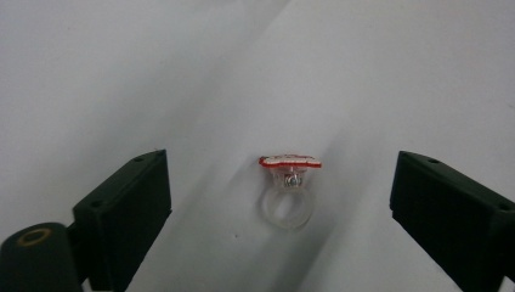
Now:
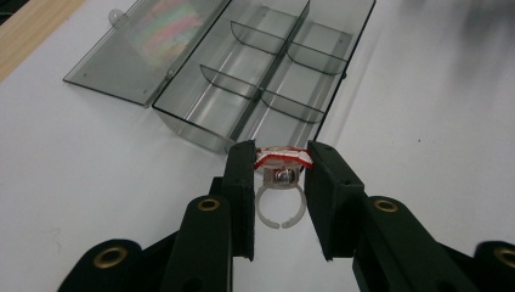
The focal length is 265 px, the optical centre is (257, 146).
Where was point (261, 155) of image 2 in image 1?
on the gripper
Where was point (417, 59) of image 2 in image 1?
out of view
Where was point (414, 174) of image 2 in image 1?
[411, 23]
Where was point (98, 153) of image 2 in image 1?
out of view
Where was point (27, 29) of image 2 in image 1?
out of view
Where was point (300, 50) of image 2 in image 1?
out of view
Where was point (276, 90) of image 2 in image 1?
out of view
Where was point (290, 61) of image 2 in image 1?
out of view
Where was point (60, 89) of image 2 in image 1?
out of view
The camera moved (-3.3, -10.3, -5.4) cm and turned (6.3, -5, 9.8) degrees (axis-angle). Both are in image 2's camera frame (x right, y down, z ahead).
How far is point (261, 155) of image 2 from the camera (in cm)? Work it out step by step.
Match in image 1: it moves with the camera, so can't triangulate
Depth by eye ≈ 9.6 cm
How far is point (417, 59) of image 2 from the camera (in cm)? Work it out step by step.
Match in image 1: out of view, so can't triangulate
Depth by eye ≈ 27.0 cm
